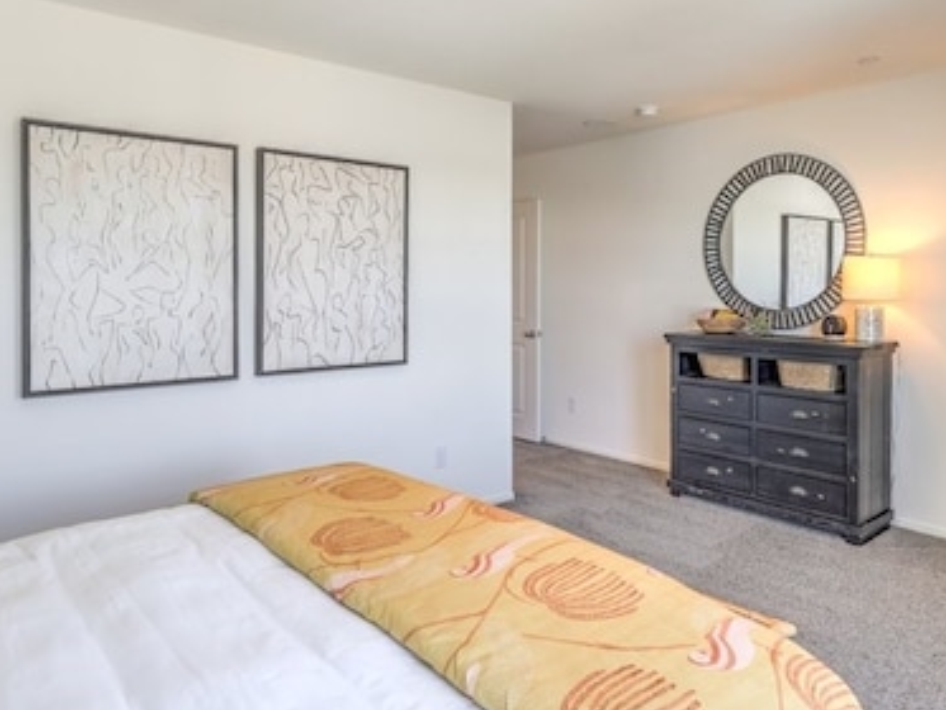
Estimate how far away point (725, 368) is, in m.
4.254
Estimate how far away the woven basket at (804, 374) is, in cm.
387.3
